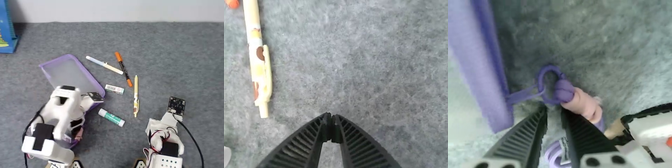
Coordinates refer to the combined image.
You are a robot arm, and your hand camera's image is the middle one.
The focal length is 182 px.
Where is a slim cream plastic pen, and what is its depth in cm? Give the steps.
Position in the image: (258, 60)
Edges: (249, 55), (269, 53)
Size in the image = √((269 − 249)² + (55 − 53)²) = 20 px
Real size ≈ 1.5 cm
Distance from the camera = focal length × real size / size in the image = 182 × 1.5 / 20 = 13.7 cm
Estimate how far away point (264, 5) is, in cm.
16.2
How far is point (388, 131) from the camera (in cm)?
13.5
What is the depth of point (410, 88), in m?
0.139
